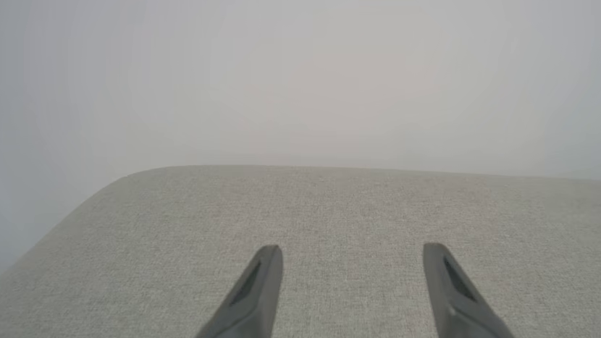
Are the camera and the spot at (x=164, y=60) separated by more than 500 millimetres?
yes

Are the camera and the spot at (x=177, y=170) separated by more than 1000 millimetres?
no

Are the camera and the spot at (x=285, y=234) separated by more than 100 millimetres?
yes

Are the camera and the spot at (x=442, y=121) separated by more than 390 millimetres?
yes

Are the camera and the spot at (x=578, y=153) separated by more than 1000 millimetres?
no

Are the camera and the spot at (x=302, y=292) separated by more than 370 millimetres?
no

